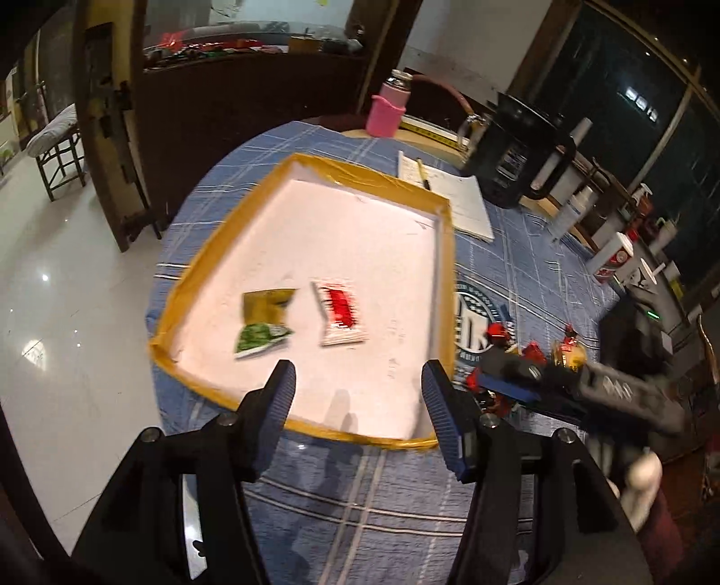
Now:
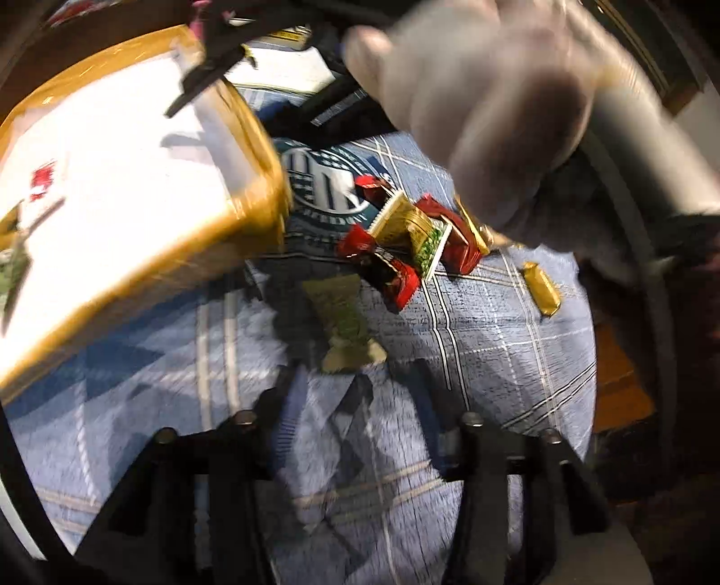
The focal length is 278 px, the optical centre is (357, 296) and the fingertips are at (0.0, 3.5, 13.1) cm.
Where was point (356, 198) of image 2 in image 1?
[486, 341]
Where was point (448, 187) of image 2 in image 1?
[553, 333]
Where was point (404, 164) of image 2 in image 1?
[525, 311]
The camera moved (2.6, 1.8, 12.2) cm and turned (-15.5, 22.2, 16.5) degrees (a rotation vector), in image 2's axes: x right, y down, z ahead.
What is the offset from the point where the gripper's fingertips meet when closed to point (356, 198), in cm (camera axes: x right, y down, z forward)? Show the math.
In image 1: (486, 341)
Lens distortion: too large to triangulate
Depth ≈ 21.5 cm
Right of the camera ≈ -0.1 cm
Down from the camera ≈ -8.0 cm
From the fingertips = (right, down, depth) - fingertips = (-0.1, -8.0, 21.5) - (0.0, 3.5, 13.1) = (-0.1, -11.5, 8.4) cm
Would closing now pinch that exact spot? no
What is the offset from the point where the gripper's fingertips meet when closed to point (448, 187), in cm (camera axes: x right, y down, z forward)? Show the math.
In image 1: (553, 333)
Lens distortion: too large to triangulate
Depth ≈ 30.9 cm
Right of the camera ≈ 11.2 cm
Down from the camera ≈ -13.4 cm
From the fingertips = (right, down, depth) - fingertips = (11.2, -13.4, 30.9) - (0.0, 3.5, 13.1) = (11.2, -16.9, 17.8) cm
Would closing now pinch that exact spot? no
